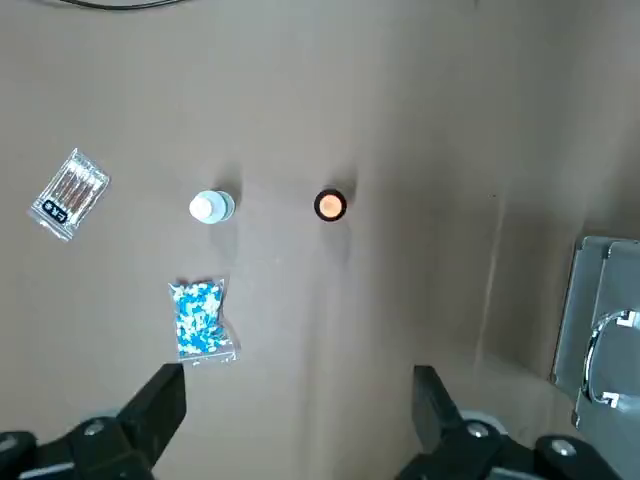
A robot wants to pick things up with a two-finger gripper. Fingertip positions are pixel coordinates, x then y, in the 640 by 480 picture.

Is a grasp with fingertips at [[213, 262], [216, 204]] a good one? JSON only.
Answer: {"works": false, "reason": "finger_hits_object"}

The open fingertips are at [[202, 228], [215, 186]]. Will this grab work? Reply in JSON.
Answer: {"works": true}

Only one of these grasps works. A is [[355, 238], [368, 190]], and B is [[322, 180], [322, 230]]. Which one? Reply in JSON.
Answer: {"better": "B", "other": "misses"}

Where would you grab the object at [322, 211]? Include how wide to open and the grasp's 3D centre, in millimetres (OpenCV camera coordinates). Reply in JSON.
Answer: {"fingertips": [[309, 215], [351, 195]], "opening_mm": 64, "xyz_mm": [12, -55, 534]}

